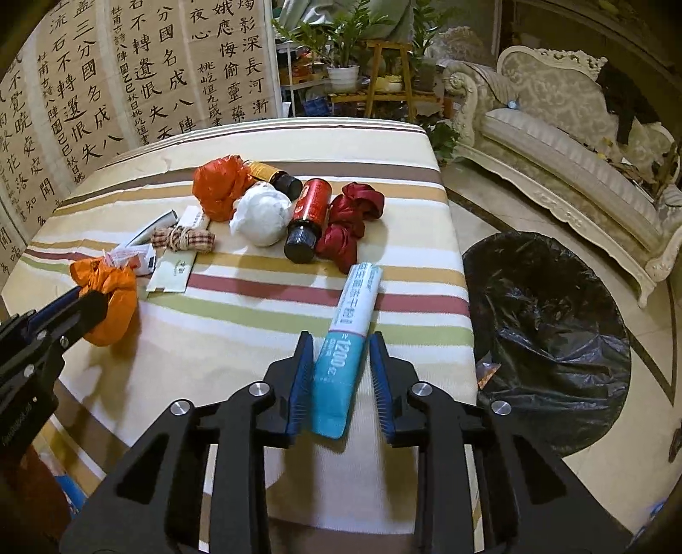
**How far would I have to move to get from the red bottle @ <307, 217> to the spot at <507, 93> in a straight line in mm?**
1934 mm

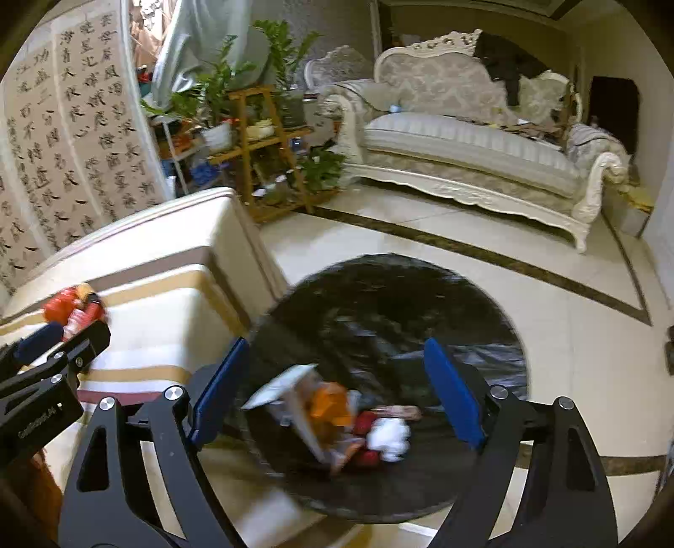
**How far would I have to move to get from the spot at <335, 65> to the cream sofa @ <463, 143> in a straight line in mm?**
2470 mm

